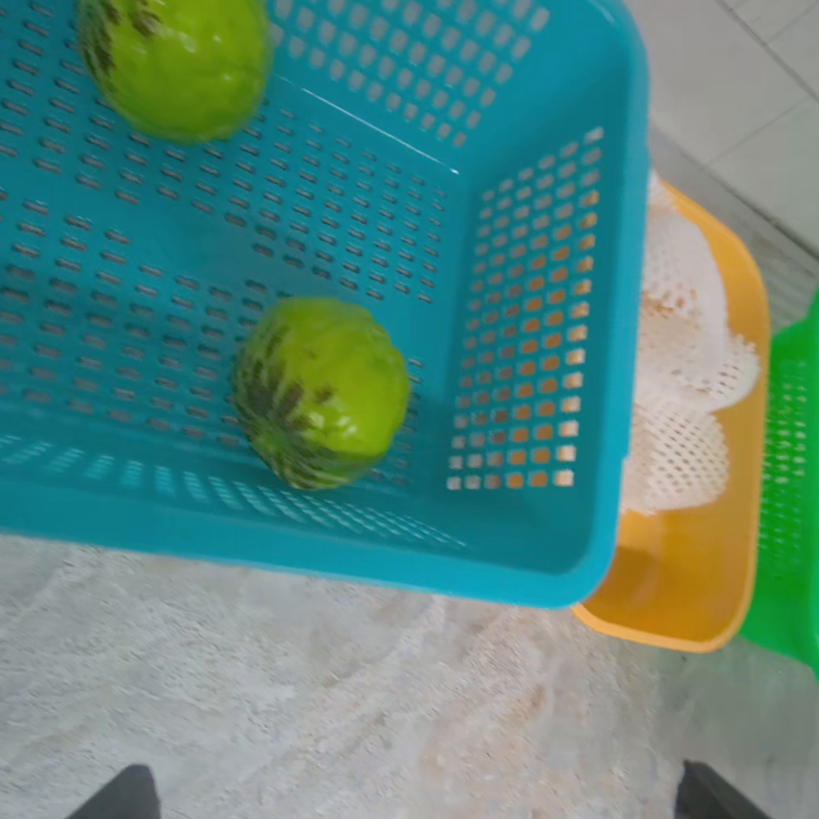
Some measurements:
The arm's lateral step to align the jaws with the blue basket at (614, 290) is 83 millimetres to the right.
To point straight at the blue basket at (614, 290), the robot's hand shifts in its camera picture up.
